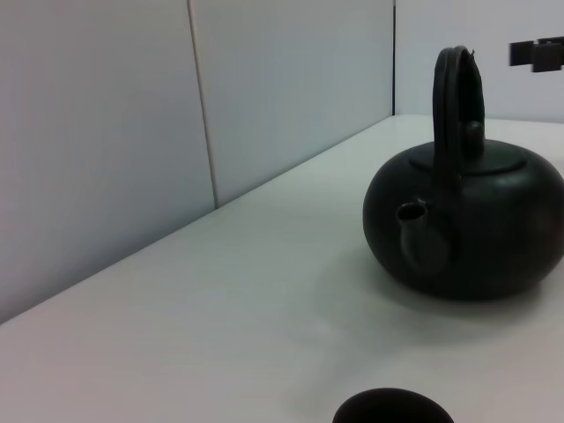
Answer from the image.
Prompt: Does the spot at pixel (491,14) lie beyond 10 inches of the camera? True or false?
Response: True

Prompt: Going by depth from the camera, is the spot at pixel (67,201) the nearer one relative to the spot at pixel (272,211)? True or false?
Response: True

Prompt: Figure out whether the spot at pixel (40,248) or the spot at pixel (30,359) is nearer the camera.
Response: The spot at pixel (30,359)

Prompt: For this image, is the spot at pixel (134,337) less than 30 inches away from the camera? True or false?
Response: True

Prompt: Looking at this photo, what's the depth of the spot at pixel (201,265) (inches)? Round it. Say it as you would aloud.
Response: Seventeen inches

